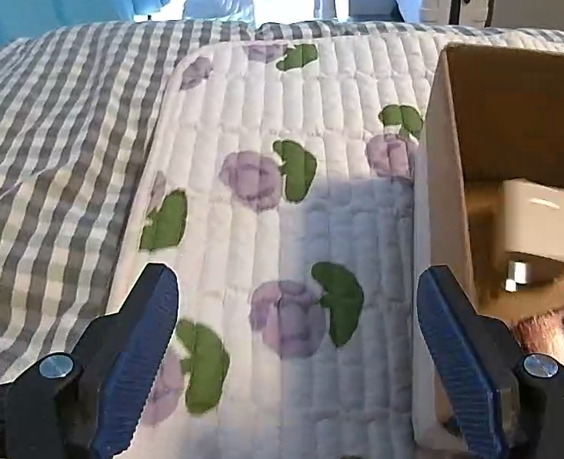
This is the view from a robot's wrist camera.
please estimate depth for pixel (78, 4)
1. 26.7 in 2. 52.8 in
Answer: 2
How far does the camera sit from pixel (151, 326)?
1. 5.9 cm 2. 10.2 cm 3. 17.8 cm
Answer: 2
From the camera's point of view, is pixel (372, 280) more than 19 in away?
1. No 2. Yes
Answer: 1
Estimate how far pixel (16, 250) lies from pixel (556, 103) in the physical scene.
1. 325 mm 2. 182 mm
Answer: 1
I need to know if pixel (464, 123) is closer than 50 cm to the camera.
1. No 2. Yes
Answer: 2
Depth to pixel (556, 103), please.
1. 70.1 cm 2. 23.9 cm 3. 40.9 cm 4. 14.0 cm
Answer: 2
